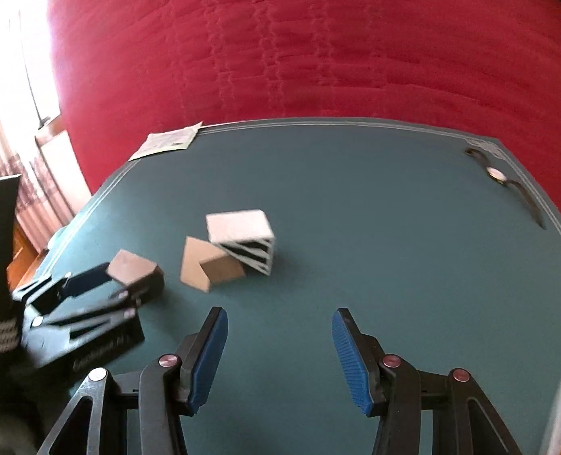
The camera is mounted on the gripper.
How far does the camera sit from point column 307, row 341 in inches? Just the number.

5.9

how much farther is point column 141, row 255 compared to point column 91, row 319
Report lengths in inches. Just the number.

4.7

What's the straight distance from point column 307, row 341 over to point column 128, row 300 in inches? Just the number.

4.6

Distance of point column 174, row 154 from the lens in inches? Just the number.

15.9

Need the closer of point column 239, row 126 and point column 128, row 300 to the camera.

point column 128, row 300

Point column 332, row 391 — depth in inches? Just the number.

4.8

